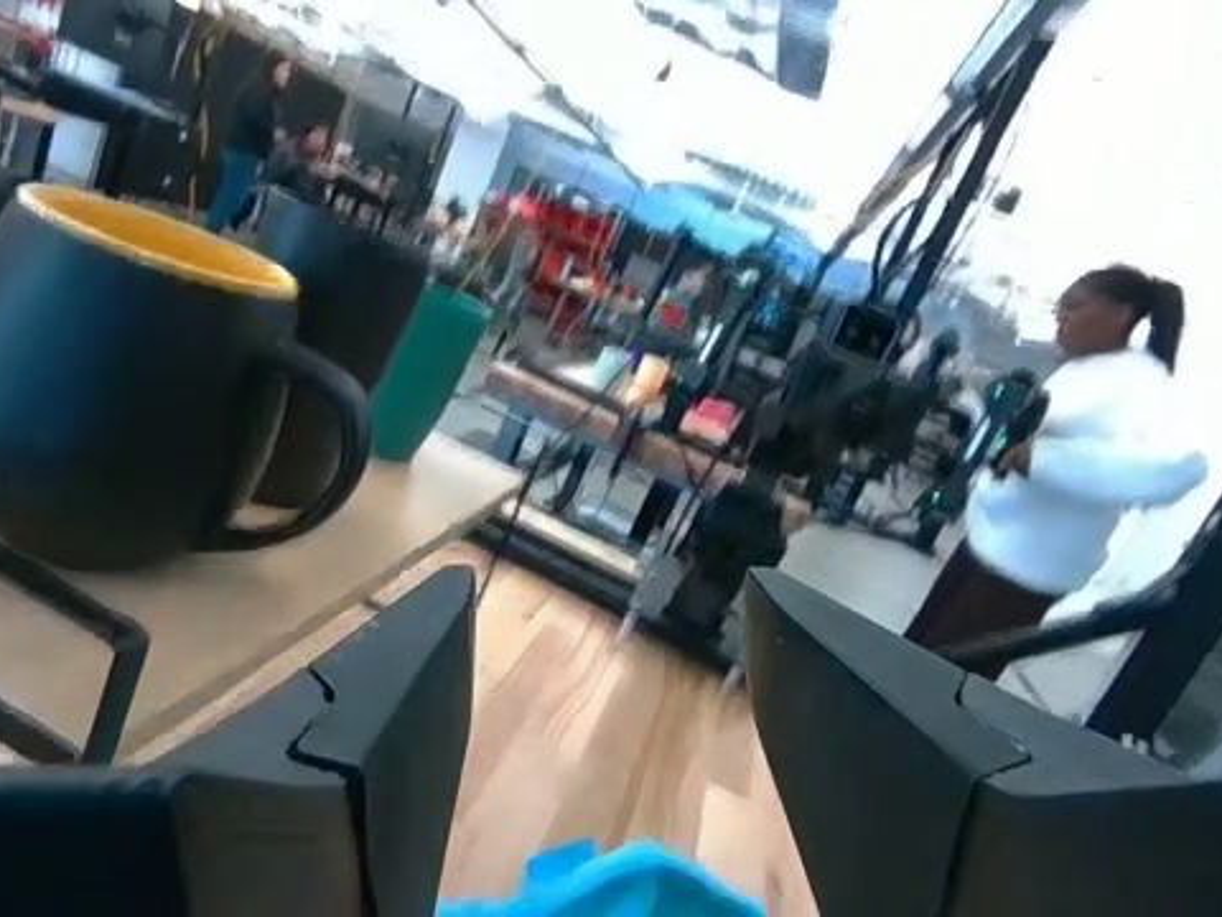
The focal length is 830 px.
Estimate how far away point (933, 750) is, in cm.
6.2
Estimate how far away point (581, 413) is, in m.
1.936
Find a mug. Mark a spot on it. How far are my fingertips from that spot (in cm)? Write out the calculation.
Where the fingertips would meet: pixel (624, 610), depth ≈ 11.0 cm
Mug: pixel (110, 383), depth ≈ 24.2 cm
Forward = object depth - fingertip depth = 24.2 - 11.0 = 13.2 cm
Right of the fingertips ≈ -13.9 cm
Down from the fingertips ≈ -4.3 cm
Distance = √(forward² + right² + down²) = √(13.2² + (-13.9)² + (-4.3)²) = 19.6 cm
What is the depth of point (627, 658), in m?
0.750
